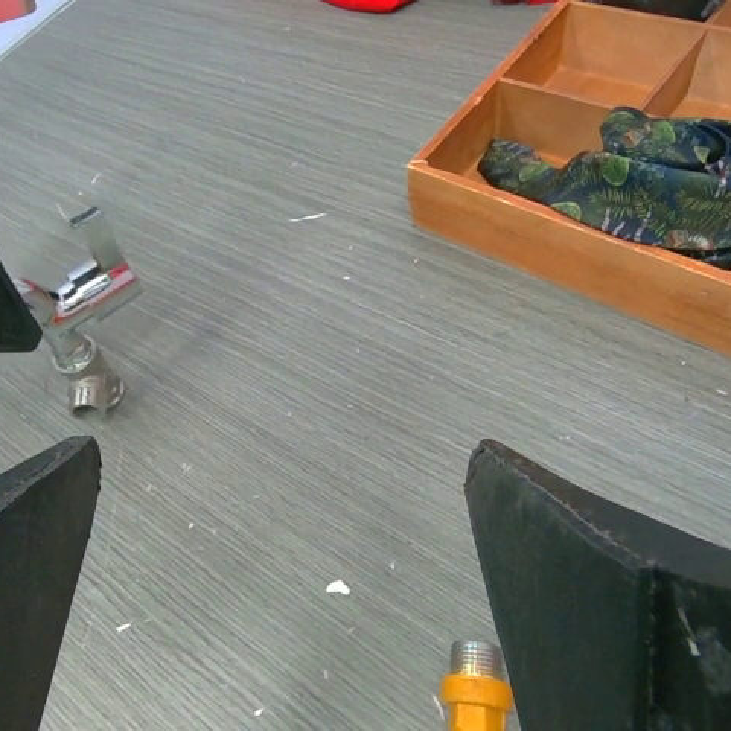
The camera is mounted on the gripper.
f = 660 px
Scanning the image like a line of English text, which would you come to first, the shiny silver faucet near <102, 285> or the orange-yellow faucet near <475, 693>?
the shiny silver faucet
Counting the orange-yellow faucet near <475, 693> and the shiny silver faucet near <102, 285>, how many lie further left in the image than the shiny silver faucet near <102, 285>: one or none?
none
